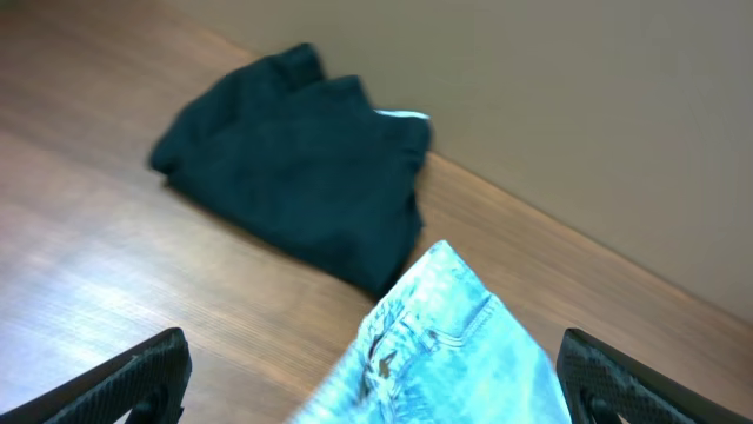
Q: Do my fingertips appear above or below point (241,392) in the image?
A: In the image, the fingertips are above point (241,392).
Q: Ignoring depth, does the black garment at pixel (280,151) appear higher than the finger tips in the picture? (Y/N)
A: Y.
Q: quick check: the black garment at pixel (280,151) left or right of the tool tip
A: Easy: left.
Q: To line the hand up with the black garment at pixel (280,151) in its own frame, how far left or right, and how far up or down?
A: It's 10.7 cm to the left and 5.3 cm down in the gripper's frame.
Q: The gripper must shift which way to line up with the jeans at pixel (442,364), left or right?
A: Pretty sure it's right.
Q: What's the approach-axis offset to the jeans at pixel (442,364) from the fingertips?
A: About 22.0 cm along the axis.
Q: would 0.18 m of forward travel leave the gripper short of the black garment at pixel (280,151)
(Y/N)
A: Y
